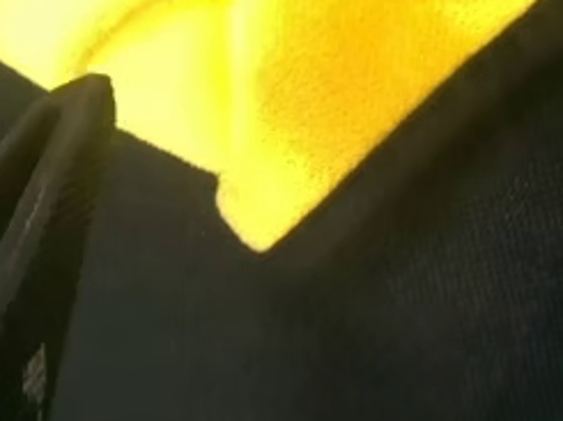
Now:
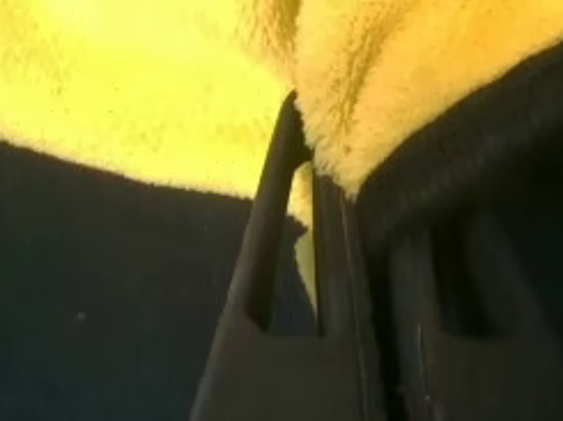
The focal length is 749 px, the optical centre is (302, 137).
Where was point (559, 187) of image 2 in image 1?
[396, 193]
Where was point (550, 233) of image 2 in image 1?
[381, 223]
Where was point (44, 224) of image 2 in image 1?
[3, 110]
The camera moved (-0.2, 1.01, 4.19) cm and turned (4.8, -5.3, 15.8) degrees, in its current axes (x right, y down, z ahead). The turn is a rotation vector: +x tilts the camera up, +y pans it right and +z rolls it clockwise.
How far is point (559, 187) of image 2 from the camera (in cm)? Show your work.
In image 1: (396, 193)
Lens distortion: small
With the camera's turn undone = (396, 193) rotated by (-4.8, 5.3, -15.8) degrees = (488, 219)
Disparity in x = 488 − 559 = -71 px
Pixels from centre = 488 − 302 = 186 px
Depth = (focal length × move right − pixels from centre × move ahead) ÷ disparity = (749 × (-0.2) − 186 × 4.19) ÷ (-71) = (-149.8 − 779.34) ÷ (-71) = -929.14 ÷ (-71) = 13.1 cm
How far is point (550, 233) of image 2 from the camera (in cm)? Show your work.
In image 1: (381, 223)
Lens distortion: small
With the camera's turn undone = (381, 223) rotated by (-4.8, 5.3, -15.8) degrees = (482, 253)
Disparity in x = 482 − 550 = -68 px
Pixels from centre = 482 − 302 = 180 px
Depth = (focal length × move right − pixels from centre × move ahead) ÷ disparity = (749 × (-0.2) − 180 × 4.19) ÷ (-68) = (-149.8 − 754.2) ÷ (-68) = -904 ÷ (-68) = 13.3 cm
